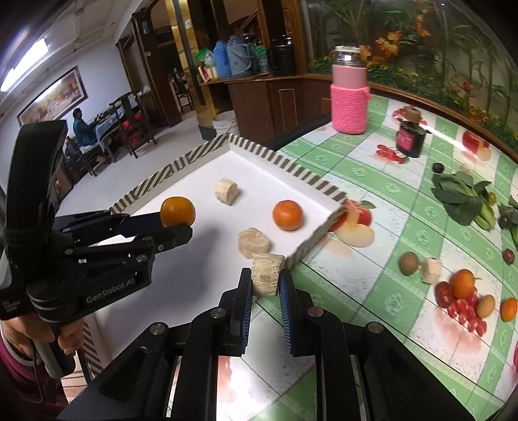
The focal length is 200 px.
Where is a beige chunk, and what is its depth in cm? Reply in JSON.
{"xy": [227, 190], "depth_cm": 23.1}
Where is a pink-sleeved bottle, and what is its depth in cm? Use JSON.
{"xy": [349, 89], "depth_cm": 28.1}
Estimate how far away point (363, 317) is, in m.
0.15
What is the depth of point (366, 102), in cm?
29.9
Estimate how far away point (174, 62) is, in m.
3.05
